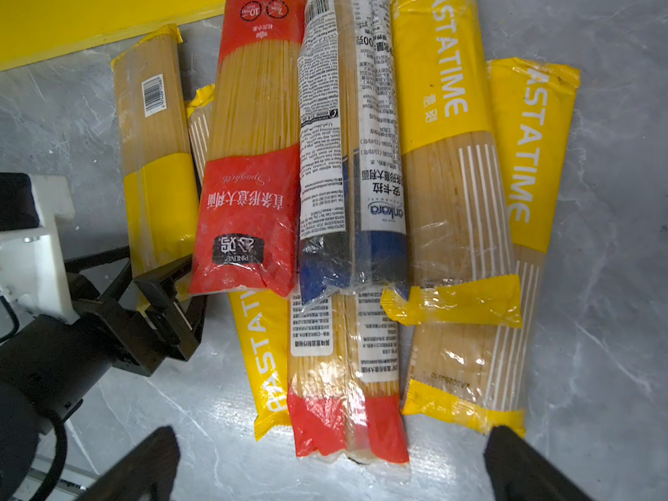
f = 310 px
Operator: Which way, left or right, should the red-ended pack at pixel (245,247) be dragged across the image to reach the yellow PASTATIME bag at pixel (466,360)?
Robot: Right.
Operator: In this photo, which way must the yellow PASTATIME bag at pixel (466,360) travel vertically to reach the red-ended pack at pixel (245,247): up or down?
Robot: Up.
